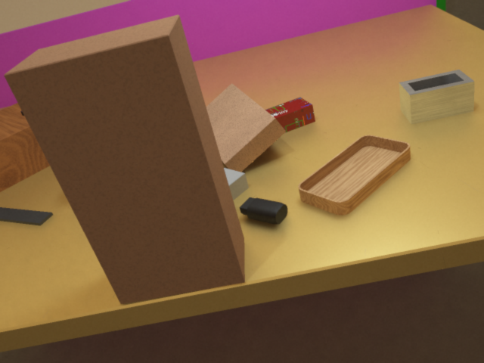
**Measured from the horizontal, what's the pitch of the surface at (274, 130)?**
90°

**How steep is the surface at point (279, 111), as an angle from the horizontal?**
0°

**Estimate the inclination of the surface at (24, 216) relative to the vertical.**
90°

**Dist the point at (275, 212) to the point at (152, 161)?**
166 millimeters

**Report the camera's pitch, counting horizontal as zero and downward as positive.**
30°

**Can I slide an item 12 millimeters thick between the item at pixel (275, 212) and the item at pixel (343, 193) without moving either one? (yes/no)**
Yes

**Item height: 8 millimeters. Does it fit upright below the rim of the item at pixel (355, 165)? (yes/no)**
Yes

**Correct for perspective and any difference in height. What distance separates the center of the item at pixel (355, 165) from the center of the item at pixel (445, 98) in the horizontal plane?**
181 millimeters

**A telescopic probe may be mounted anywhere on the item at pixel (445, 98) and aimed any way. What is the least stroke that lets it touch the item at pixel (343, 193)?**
69 millimeters

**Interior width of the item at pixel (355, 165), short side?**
62 millimeters

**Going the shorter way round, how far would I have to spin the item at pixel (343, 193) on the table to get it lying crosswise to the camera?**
43°

